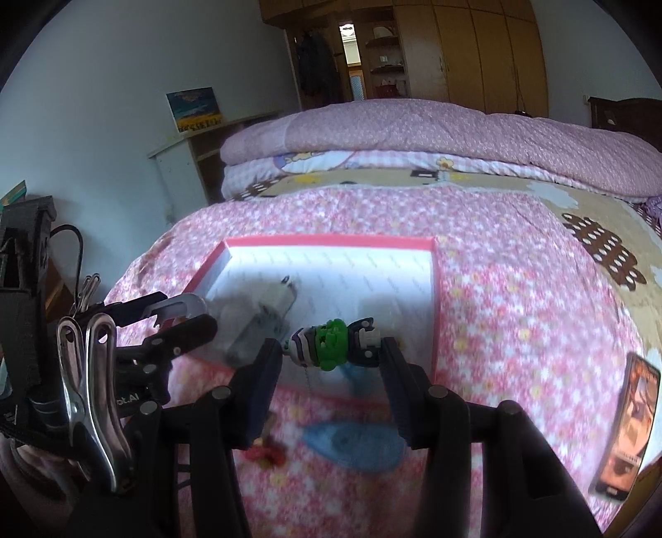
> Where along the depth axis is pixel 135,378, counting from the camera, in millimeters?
~85 millimeters
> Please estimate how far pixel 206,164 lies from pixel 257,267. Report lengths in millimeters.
~1283 millimeters
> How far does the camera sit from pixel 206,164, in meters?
~1.243 meters
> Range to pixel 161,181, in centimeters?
~129.4 centimeters
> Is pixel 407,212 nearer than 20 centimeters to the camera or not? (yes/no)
No
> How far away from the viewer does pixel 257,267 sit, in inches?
~12.7 inches
